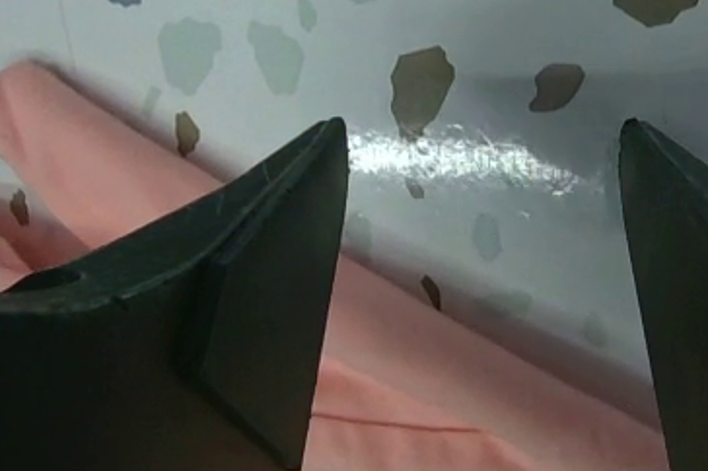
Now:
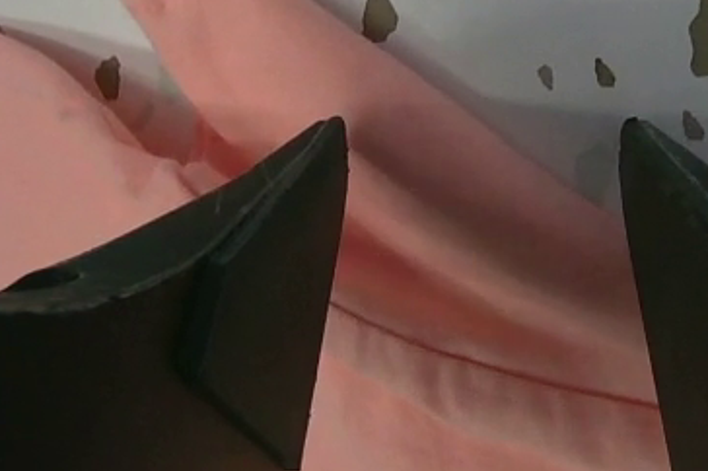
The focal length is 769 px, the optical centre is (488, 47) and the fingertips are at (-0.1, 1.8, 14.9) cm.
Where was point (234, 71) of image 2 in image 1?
[83, 193]
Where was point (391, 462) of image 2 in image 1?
out of view
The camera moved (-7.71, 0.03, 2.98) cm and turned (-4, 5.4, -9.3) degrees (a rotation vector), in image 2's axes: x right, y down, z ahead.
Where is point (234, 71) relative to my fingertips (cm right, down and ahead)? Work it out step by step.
Same point in image 1: (83, 193)
Lens distortion: small
With the camera's turn undone = (83, 193) rotated by (4, -5.4, 9.3) degrees = (-26, 69)
Disparity in x = -26 - 234 = -260 px
Pixels from centre = -26 - 488 = -514 px
Depth = (focal length × move right - pixels from centre × move ahead) / disparity = (769 × (-7.71) - (-514) × 2.98) / (-260) = (-5928.99 - (-1531.72)) / (-260) = -4397.27 / (-260) = 16.9 cm
Right of the camera = (x - centre x) × depth / focal length = (234 - 488) × 16.9 / 769 = -5.6 cm
Down from the camera = (y - centre y) × depth / focal length = (71 - 47) × 16.9 / 769 = 0.5 cm
Offset = (right, down, depth) - fingertips = (-5.6, 0.5, 16.9) - (-0.1, 1.8, 14.9) = (-5.5, -1.3, 2.0) cm
Would closing now pinch that exact spot? no
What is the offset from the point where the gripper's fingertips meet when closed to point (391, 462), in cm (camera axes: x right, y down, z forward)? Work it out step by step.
Same point in image 1: out of view, so can't triangulate
Depth by eye ≈ 17.9 cm
Right of the camera = (x - centre x) × depth / focal length = (391 - 488) × 17.9 / 769 = -2.3 cm
Down from the camera = (y - centre y) × depth / focal length = (462 - 47) × 17.9 / 769 = 9.7 cm
Offset = (right, down, depth) - fingertips = (-2.3, 9.7, 17.9) - (-0.1, 1.8, 14.9) = (-2.2, 7.9, 3.0) cm
Would closing now pinch that exact spot? no
